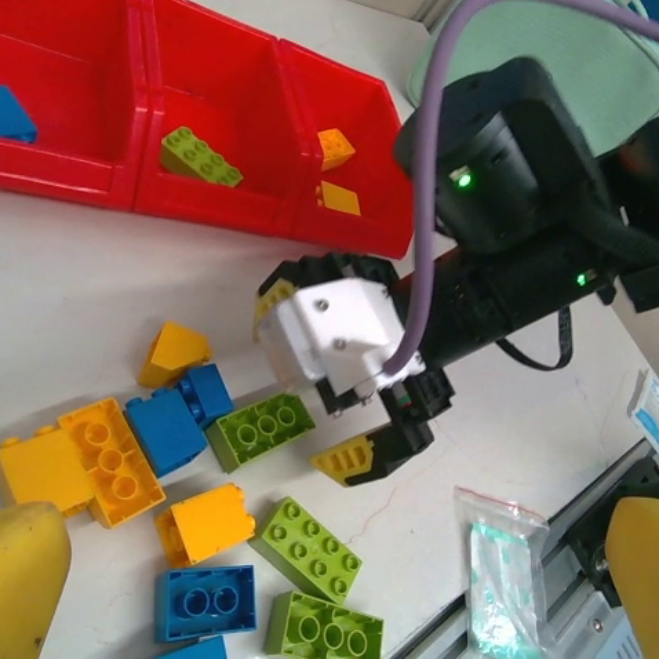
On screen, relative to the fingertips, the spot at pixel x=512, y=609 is lower.
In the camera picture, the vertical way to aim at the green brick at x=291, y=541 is down.
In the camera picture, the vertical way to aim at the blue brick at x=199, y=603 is down.
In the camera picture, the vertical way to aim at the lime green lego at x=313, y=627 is down.
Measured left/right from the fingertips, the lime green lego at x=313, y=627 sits 10 mm left.
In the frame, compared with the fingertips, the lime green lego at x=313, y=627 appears lower.
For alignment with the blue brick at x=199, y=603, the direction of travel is left.
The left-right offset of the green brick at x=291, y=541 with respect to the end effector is 24 mm left.
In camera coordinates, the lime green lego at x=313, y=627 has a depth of 299 mm.
